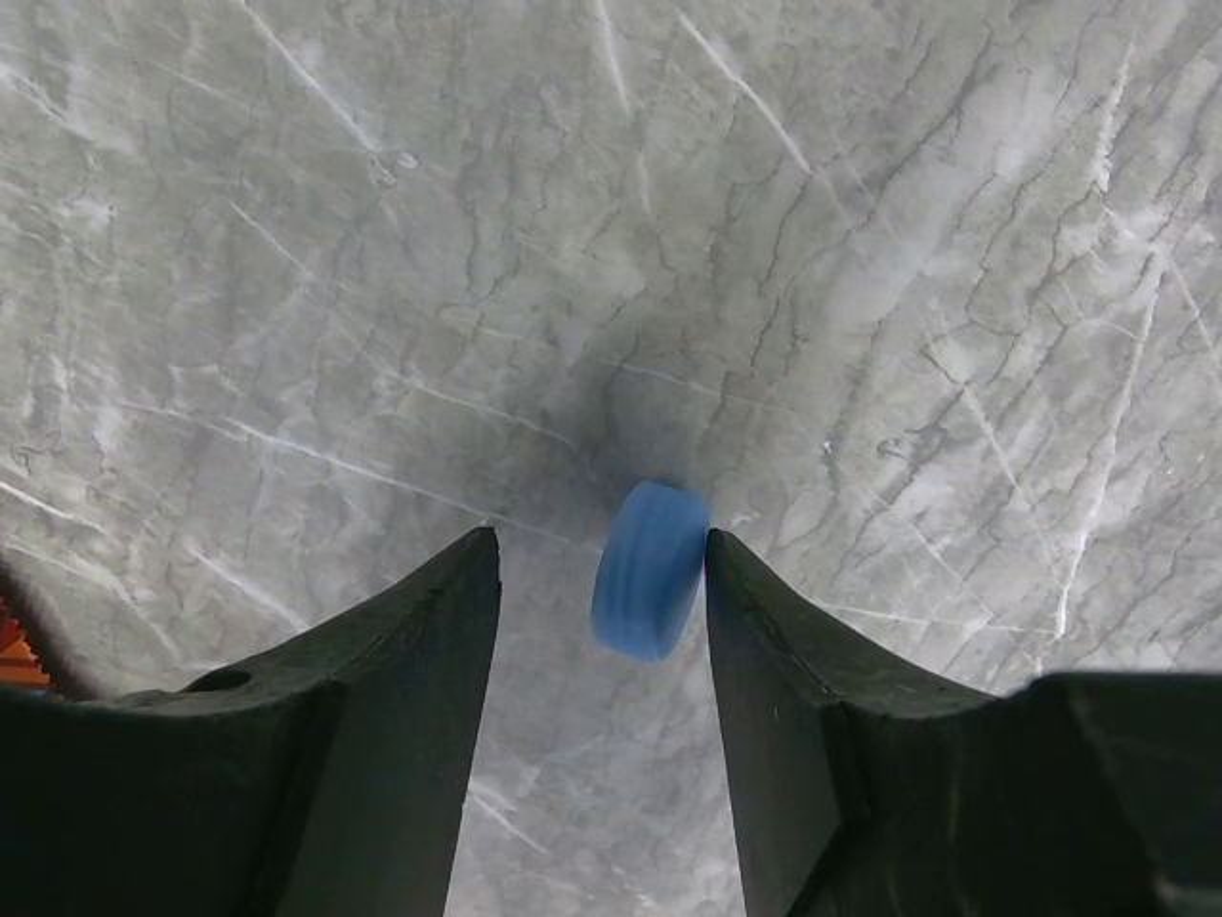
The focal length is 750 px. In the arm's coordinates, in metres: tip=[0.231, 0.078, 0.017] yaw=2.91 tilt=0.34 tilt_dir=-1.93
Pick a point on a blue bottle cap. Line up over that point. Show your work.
Blue bottle cap: at (650, 570)
Spot straight below the gripper: (598, 547)
Error right in the image: about 0.010 m
Error up in the image: about 0.003 m
Image right, in the arm's axes = (cos(yaw), sin(yaw)) = (cos(2.91), sin(2.91)) = (-0.973, 0.230)
Image up, in the arm's axes = (-sin(yaw), cos(yaw)) = (-0.230, -0.973)
Move = error right * image right + error up * image up = 0.010 * (-0.973, 0.230) + 0.003 * (-0.230, -0.973) = (-0.010, -0.001) m
New position = tip + move = (0.231, 0.078) + (-0.010, -0.001) = (0.221, 0.077) m
Length of the move = sqrt((-0.010)^2 + (-0.001)^2) = 0.010 m
Lined up to begin with (within 0.02 m)? 0.010 < 0.02, so yes
